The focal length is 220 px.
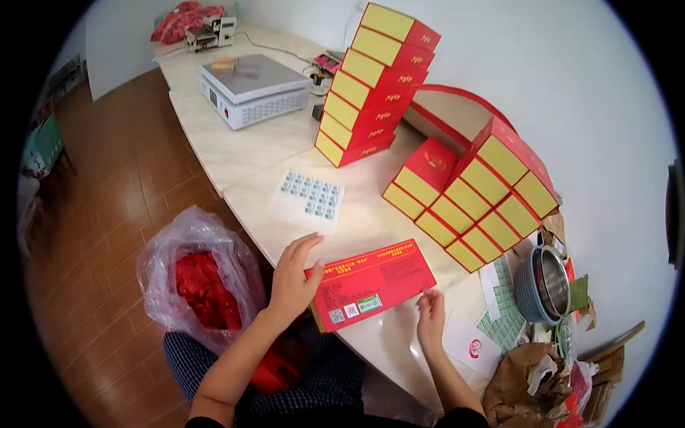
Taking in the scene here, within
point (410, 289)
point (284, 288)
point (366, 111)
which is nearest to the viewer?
point (284, 288)

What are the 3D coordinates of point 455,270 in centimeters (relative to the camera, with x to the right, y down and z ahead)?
(30.7, 16.0, 57.2)

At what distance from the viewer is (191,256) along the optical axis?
0.78 metres

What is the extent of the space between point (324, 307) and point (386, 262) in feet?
0.52

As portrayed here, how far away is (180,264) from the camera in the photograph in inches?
29.20

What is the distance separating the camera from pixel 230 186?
50.9 centimetres

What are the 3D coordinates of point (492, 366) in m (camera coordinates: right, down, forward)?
(0.419, 0.443, 0.424)

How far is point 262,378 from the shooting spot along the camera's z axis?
0.46 m

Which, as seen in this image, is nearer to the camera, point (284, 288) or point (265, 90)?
point (284, 288)

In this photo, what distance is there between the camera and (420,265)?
1.499 feet

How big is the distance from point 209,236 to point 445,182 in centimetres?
70.8

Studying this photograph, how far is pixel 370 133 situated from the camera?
632 millimetres

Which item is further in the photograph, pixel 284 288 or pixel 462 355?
pixel 462 355

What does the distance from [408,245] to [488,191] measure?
1.358 feet

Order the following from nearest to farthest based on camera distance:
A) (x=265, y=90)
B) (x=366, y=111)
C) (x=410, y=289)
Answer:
(x=410, y=289) < (x=366, y=111) < (x=265, y=90)

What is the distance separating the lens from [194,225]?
590mm

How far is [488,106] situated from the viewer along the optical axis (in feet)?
3.35

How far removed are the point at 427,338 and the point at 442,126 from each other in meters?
0.66

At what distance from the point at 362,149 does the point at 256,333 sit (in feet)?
1.89

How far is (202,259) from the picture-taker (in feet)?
2.73

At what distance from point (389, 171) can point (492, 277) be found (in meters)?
0.51

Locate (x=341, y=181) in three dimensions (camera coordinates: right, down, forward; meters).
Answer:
(-0.023, -0.097, 0.623)
